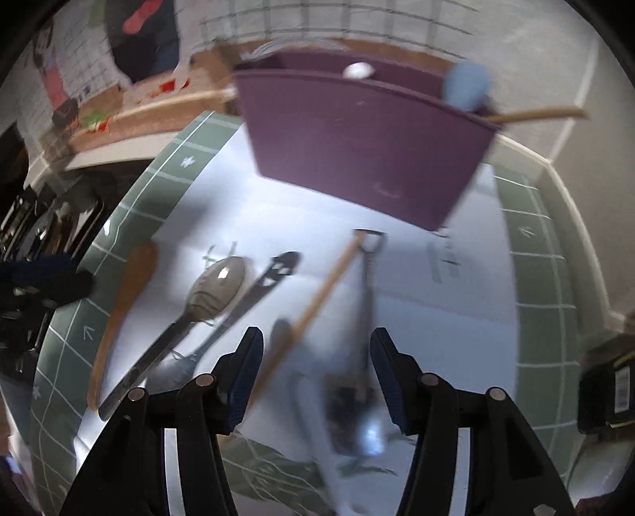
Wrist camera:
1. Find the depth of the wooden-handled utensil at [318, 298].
About 15.2 cm.
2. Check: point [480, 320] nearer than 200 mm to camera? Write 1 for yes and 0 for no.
1
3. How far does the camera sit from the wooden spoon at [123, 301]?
About 14.8 cm.
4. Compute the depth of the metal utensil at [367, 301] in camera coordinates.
About 15.1 cm.
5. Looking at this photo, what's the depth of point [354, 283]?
About 15.7 cm.
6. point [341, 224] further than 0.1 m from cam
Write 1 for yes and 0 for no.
1
